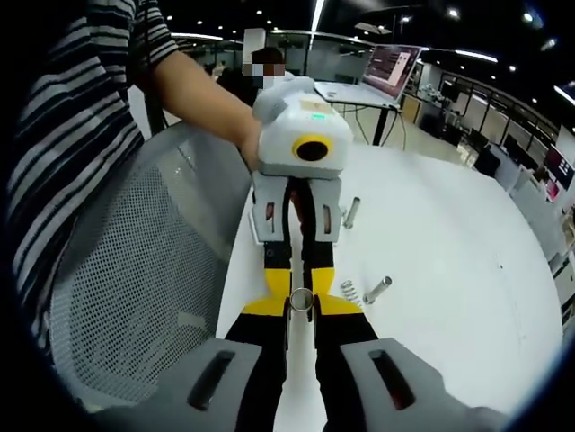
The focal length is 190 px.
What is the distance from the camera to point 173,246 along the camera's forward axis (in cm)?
20.5

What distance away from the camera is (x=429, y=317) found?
0.19m

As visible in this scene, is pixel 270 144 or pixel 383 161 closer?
pixel 270 144

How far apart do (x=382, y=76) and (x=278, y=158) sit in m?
0.72

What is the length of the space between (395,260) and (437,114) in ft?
16.80

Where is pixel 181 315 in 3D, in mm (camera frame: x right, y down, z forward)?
(-141, 128, 184)

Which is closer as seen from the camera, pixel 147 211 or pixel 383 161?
pixel 147 211

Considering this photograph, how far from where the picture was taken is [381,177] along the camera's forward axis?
1.427 feet

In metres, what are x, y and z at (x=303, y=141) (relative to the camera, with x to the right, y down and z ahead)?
(0.006, -0.048, 0.122)

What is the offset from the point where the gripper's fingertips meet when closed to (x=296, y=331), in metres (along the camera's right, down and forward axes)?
(-0.001, 0.073, 0.063)

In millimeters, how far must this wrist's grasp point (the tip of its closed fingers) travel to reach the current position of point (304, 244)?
61

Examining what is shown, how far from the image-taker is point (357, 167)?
1.498 feet

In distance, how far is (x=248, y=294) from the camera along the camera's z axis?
0.22 m

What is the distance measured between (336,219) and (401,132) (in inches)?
158.72

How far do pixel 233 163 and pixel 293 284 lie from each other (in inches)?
9.78

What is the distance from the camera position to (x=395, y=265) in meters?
0.26

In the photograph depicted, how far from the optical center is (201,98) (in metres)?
0.20

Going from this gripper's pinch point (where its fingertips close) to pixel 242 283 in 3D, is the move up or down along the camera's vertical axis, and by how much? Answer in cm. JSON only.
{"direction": "down", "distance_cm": 2.8}

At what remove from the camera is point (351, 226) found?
0.31m

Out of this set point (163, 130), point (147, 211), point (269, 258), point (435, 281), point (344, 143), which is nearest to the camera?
point (344, 143)

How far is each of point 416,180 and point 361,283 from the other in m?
0.37

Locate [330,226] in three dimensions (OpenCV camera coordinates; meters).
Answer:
(0.032, 0.011, 0.166)

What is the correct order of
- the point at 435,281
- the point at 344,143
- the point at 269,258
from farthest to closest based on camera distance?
the point at 435,281 > the point at 269,258 > the point at 344,143

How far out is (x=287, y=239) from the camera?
15.8 cm

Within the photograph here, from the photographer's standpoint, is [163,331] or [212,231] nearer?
[163,331]

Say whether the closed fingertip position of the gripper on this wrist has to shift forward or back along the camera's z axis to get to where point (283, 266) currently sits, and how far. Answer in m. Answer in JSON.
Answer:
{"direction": "forward", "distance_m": 0.024}

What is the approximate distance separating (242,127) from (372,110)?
454.9 centimetres
